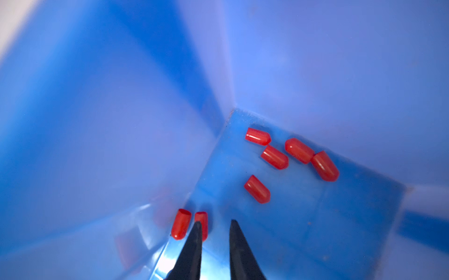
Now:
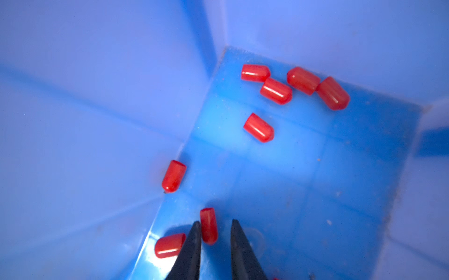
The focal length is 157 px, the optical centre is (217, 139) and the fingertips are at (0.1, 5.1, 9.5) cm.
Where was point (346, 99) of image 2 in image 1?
[336, 173]
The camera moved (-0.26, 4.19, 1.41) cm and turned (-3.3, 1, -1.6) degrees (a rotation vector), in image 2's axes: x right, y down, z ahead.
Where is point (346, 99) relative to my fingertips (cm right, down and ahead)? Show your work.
In image 1: (336, 173)
Lens distortion: small
Without the rotation = (336, 173) rotated by (3.3, -1, 1.6) degrees = (330, 166)
Shift in y = 166 − 99 = 67 px
Pixels from centre = 166 − 139 = 27 px
Depth = (focal length × move down − pixels from centre × move ahead) / shift = (157 × 4.19 − 27 × 1.41) / 67 = (657.83 − 38.07) / 67 = 619.76 / 67 = 9.3 cm
Right of the camera ≈ 7.6 cm
Down from the camera ≈ -2.2 cm
From the fingertips = (right, down, depth) − fingertips = (7.6, -2.2, 9.3) − (0.1, 5.1, 9.5) = (7.5, -7.3, -0.2) cm
Between the fingers? no
